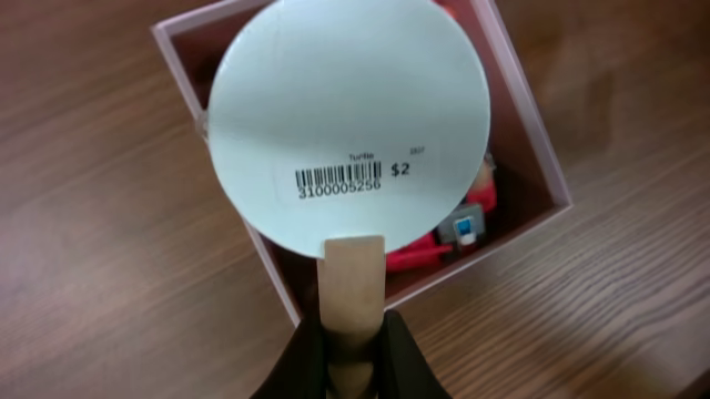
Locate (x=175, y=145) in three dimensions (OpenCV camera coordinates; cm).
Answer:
(-13.4, -4.1, 26.8)

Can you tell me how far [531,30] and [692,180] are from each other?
23.4 cm

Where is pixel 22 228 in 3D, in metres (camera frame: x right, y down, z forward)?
(-0.230, 0.020, 0.247)

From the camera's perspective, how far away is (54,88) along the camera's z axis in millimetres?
252

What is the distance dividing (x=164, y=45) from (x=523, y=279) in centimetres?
32.6

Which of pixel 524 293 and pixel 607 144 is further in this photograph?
pixel 607 144

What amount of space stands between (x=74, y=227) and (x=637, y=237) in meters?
0.490

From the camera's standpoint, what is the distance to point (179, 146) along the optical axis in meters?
0.268

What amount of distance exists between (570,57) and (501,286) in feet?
0.746

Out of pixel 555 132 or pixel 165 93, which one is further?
pixel 555 132

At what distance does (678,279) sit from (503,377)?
0.216 m

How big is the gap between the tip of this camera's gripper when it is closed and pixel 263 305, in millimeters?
203

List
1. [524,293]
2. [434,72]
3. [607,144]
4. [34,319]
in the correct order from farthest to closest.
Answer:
1. [607,144]
2. [524,293]
3. [34,319]
4. [434,72]

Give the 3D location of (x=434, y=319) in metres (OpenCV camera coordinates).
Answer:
(0.067, 0.102, 0.308)

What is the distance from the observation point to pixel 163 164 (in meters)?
0.266

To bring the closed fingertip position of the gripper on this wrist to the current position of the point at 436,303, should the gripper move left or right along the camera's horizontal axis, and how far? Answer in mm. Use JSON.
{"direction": "right", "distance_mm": 70}

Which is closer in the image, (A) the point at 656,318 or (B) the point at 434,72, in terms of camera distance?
(B) the point at 434,72

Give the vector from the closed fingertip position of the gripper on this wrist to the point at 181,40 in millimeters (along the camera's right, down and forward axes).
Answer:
(-94, -121, 99)

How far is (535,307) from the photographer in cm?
32.8

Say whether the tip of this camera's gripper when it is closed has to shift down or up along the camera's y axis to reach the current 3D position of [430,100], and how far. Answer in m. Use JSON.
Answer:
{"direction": "up", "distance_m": 0.054}

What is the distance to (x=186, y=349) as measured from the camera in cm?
26.7

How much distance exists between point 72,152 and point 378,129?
27.6 centimetres

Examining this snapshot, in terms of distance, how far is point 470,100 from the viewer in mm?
76

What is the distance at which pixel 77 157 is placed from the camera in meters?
0.254

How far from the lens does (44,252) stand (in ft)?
0.817

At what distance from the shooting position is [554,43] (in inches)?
13.25

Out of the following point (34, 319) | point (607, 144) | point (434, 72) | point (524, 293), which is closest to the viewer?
point (434, 72)
